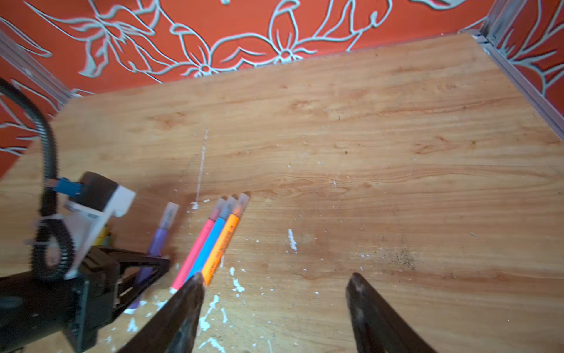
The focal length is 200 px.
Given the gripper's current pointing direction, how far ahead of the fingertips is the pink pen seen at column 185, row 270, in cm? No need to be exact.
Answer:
about 12 centimetres
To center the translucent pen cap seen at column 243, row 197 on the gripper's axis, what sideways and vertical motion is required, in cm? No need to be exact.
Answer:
left by 5 centimetres; down by 9 centimetres
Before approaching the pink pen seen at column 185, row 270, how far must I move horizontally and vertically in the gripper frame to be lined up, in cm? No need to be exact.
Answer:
left by 12 centimetres; down by 15 centimetres
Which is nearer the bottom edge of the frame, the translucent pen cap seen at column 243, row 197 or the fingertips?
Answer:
the fingertips
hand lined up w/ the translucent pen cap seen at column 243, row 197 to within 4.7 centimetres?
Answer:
no
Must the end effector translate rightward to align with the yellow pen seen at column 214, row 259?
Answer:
no
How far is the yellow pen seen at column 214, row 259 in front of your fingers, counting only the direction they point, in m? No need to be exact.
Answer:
about 0.13 metres
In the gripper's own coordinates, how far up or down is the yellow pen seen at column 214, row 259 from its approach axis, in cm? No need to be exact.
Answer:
down by 13 centimetres
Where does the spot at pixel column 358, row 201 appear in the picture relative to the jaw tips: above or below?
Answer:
above
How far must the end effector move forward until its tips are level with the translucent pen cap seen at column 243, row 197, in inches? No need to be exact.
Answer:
about 8 inches
